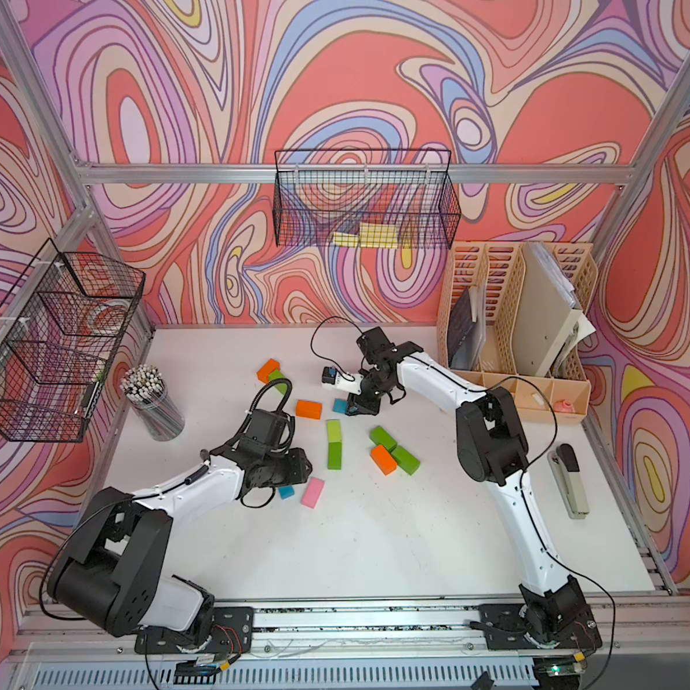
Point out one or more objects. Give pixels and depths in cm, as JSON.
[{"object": "green block", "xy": [334, 451], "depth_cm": 97.4}, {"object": "white folder in organizer", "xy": [549, 321], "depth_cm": 88.3}, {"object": "pink block", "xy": [313, 487], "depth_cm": 92.0}, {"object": "grey stapler", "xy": [564, 461], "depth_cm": 91.3}, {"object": "green block", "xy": [408, 462], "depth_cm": 93.9}, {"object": "aluminium front rail", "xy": [668, 627], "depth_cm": 76.7}]
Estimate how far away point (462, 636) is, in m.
0.747
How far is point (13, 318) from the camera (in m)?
0.716
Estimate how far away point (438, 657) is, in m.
0.735
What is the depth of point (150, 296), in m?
1.184
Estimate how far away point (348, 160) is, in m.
0.923
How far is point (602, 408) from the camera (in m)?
1.056
